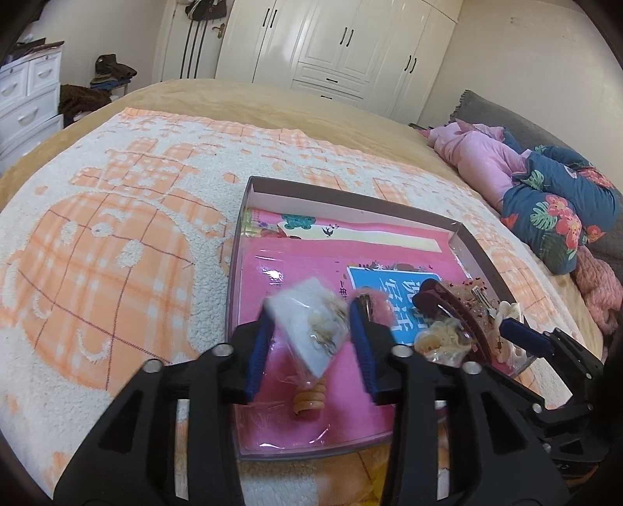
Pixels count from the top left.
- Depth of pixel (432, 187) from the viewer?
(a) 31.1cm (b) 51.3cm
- (b) 51.3cm
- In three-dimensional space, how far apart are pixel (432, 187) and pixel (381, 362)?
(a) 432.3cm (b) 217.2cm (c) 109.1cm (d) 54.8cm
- (d) 54.8cm
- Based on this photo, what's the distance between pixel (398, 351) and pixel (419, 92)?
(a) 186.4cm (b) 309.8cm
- (b) 309.8cm
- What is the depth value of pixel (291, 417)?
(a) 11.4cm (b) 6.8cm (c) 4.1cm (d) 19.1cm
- (a) 11.4cm
